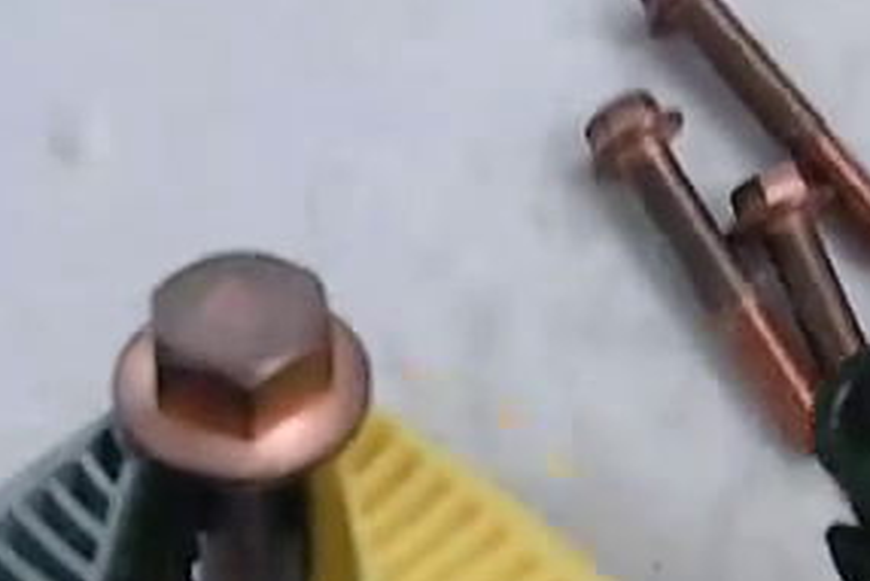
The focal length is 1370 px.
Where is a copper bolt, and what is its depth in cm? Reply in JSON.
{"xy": [631, 132], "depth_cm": 28.5}
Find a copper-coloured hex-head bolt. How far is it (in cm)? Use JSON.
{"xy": [238, 384], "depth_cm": 10.7}
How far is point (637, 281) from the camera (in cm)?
27.9
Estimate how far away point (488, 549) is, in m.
0.101
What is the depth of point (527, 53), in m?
0.310
